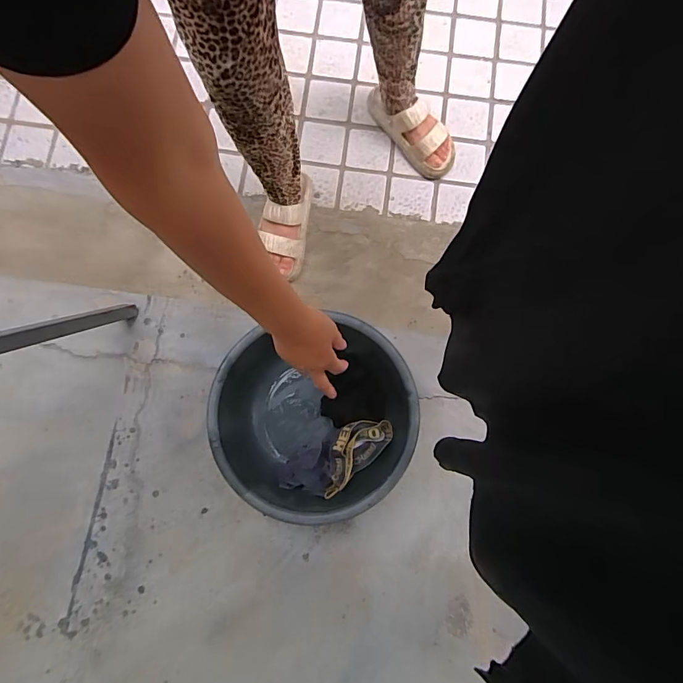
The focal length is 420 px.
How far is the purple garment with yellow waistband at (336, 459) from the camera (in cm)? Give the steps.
Edges: (293, 488), (385, 419)
Actual span ≈ 21.3 cm
Span in the image = √((385 - 293)² + (488 - 419)²) = 115 px
Distance = focal length · actual span / span in the image = 420 · 21.3 / 115 = 77.8 cm
